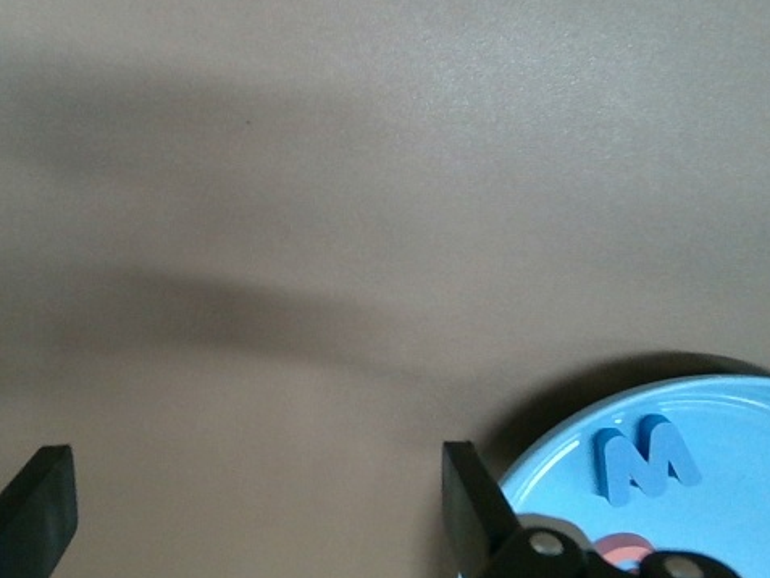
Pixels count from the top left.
Q: If a vertical line through the gripper splits the frame and I delete the piece holding the blue M-shaped uppercase letter, is it the left or right piece that gets deleted?
A: right
B: left
A: A
Q: If this photo were mirrored left to right, would the blue M-shaped uppercase letter end up on the right half?
A: yes
B: no
A: B
